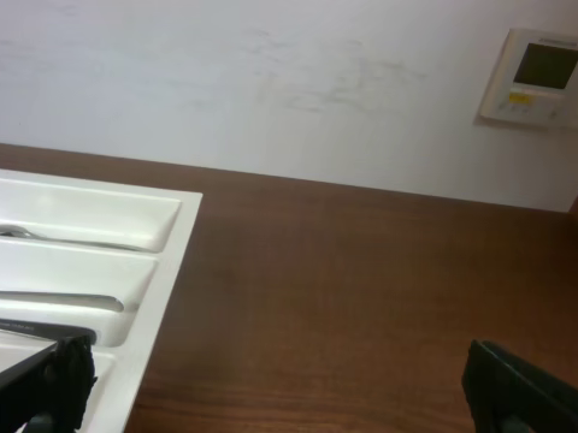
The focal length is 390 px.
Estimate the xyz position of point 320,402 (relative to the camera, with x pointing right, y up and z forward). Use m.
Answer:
(0.024, -0.143, 0.301)

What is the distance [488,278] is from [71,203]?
19.37 inches

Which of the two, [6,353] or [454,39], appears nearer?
[6,353]

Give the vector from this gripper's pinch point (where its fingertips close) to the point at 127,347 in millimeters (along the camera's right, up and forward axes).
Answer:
(-98, -48, 146)

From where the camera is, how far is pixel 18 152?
58.5 centimetres

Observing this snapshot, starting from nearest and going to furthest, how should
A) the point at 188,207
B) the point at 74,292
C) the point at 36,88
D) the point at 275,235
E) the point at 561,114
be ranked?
the point at 74,292, the point at 188,207, the point at 275,235, the point at 36,88, the point at 561,114

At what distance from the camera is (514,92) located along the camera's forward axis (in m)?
0.592

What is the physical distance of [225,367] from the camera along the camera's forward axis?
0.313 meters

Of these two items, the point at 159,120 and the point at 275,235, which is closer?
the point at 275,235

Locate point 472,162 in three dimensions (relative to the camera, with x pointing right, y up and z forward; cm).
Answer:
(30.0, 8.8, 64.8)

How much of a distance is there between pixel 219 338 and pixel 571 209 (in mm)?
672

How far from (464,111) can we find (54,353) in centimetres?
64.1

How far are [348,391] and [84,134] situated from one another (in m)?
0.526

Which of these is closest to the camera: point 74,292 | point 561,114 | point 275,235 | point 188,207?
point 74,292

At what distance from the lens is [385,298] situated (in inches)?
16.51

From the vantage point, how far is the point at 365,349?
13.93 inches

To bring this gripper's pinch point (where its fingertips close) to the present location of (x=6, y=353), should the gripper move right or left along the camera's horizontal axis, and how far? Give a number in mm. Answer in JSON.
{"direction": "left", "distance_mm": 180}

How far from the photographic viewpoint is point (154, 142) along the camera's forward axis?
60.2 centimetres

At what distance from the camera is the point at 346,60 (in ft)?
1.830

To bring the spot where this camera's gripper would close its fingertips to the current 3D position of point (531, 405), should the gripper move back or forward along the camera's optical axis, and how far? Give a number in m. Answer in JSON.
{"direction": "back", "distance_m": 0.023}

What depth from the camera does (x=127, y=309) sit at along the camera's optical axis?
33.4 centimetres

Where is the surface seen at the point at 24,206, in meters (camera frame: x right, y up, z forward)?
(-0.287, 0.011, 0.410)

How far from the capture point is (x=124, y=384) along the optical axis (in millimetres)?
219

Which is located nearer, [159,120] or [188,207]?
[188,207]

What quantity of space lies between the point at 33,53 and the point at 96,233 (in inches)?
11.90

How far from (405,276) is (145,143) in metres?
0.428

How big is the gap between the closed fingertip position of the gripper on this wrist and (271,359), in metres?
0.248
